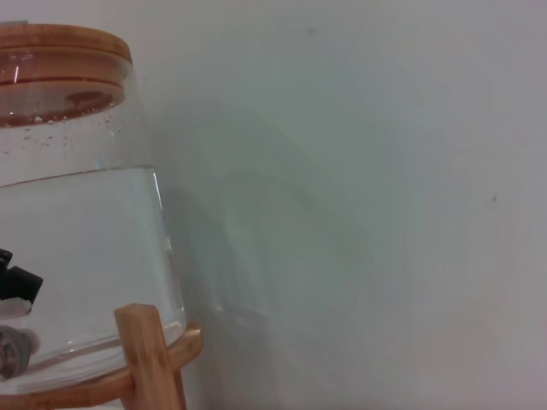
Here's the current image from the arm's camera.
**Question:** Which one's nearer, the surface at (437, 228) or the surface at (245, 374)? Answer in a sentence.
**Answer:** The surface at (437, 228) is in front.

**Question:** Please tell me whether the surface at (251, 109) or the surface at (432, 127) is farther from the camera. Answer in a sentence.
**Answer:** I'd go with the surface at (251, 109).

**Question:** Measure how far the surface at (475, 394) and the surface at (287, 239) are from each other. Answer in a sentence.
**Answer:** I get 18.7 centimetres.

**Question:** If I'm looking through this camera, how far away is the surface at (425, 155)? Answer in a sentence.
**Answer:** The surface at (425, 155) sits about 38.0 centimetres away.

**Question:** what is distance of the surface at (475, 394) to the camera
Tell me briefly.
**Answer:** Roughly 39.1 centimetres.

